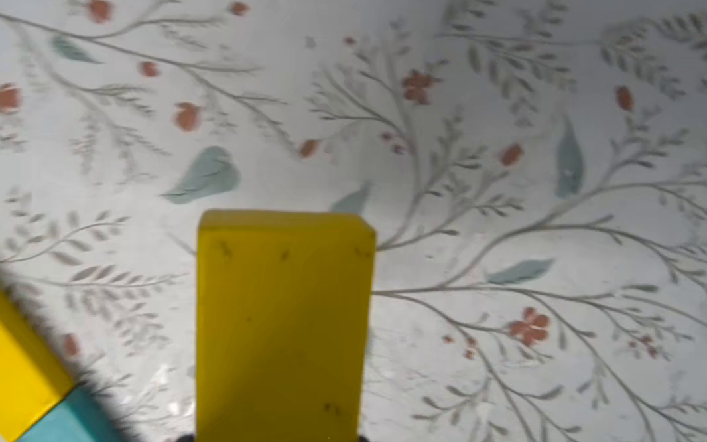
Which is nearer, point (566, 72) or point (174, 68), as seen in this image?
point (174, 68)

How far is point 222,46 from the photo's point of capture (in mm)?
180

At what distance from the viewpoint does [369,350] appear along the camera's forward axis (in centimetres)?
19.7

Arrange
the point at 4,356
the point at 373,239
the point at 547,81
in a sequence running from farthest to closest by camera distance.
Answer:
the point at 547,81 → the point at 4,356 → the point at 373,239

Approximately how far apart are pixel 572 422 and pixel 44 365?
223 millimetres

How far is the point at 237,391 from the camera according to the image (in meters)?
0.072

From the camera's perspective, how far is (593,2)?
7.93 inches

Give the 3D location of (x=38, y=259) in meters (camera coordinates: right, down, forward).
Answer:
(-0.136, 0.016, 0.173)

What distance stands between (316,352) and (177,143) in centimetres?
13.6

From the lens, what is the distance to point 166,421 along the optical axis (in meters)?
0.185

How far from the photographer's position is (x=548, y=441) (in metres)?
0.210

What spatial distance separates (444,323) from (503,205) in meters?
0.053

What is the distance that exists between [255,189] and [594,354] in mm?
159

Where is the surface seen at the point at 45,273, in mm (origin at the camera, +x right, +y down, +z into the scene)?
(-133, 21, 174)

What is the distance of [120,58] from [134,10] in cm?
2.0

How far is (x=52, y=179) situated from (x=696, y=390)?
0.287 metres

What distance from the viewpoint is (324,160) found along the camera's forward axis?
0.620 ft

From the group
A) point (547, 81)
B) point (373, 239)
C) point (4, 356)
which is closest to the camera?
point (373, 239)

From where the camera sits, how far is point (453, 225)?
19.9 cm

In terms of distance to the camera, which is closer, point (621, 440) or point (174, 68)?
point (174, 68)

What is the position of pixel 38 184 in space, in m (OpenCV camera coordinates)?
(-0.135, -0.015, 0.171)

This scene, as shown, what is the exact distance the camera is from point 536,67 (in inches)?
7.86

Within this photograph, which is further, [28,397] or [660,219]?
[660,219]
